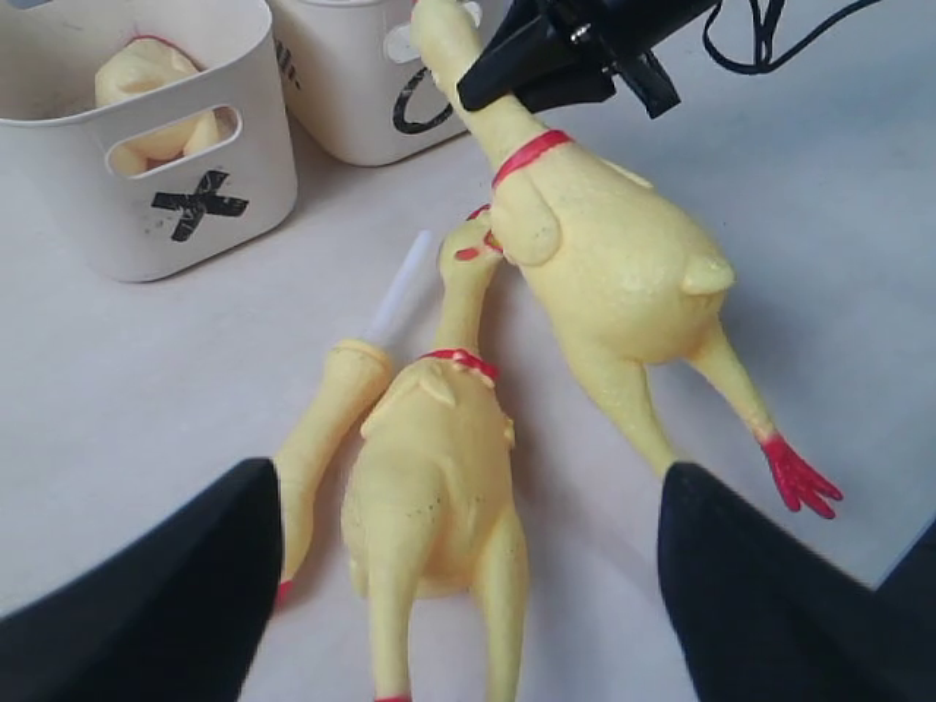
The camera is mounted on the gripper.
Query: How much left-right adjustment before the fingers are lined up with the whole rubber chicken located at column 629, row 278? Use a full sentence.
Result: For the fingers to line up with the whole rubber chicken located at column 629, row 278, the hand should shift 6.4 cm to the right.
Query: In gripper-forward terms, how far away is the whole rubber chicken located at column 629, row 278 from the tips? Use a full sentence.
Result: Depth-wise, along the approach, the whole rubber chicken located at column 629, row 278 lies in front of the fingers by 17.5 cm.
